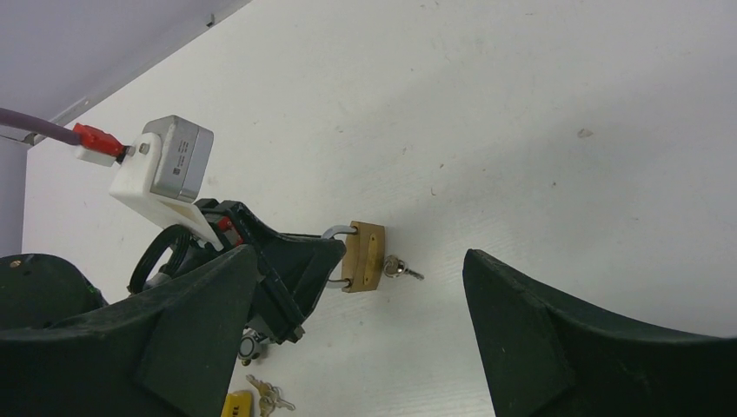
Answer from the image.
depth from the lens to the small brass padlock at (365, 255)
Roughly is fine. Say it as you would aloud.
fourteen inches

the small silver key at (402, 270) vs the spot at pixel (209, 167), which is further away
the spot at pixel (209, 167)

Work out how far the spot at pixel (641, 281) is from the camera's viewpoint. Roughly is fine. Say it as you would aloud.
twelve inches

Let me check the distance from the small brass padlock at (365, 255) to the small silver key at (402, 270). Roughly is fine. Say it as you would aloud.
two inches

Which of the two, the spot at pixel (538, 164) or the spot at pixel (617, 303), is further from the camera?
the spot at pixel (538, 164)

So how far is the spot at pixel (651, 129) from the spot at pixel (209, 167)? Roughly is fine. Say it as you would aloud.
twenty inches

